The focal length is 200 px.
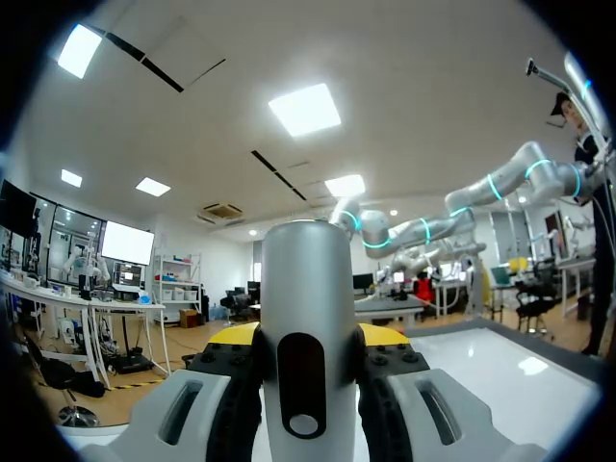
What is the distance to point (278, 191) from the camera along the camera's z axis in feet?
11.71

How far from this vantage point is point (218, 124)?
1863 millimetres

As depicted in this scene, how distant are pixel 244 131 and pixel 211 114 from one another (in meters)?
0.48

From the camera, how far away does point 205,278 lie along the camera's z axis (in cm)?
480.1

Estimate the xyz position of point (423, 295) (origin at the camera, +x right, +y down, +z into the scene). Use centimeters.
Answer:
(236.6, 121.2, 376.8)

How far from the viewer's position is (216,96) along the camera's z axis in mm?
1477

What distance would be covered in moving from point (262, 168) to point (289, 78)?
157.2 centimetres

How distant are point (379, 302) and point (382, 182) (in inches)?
88.56

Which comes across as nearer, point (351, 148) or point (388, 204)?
point (351, 148)

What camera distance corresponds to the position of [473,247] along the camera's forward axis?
5.027 feet

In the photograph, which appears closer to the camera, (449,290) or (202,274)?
(449,290)

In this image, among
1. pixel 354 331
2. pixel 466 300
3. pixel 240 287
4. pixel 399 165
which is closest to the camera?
pixel 354 331

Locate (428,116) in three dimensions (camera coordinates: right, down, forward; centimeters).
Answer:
(134.4, -140.8, 177.4)

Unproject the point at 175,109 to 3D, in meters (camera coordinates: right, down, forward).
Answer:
(-1.457, -1.371, 1.467)

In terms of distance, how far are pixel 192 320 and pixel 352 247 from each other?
4.32 metres

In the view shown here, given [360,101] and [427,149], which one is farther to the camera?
[427,149]

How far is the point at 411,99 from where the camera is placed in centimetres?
158.3

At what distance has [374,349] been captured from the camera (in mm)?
76

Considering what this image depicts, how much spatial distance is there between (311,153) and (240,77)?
1441 mm

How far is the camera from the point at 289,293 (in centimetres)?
8.5

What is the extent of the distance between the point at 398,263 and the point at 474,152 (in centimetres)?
239.8

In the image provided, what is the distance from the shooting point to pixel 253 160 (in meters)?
2.62

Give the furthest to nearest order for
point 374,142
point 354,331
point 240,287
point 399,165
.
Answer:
point 240,287 → point 399,165 → point 374,142 → point 354,331
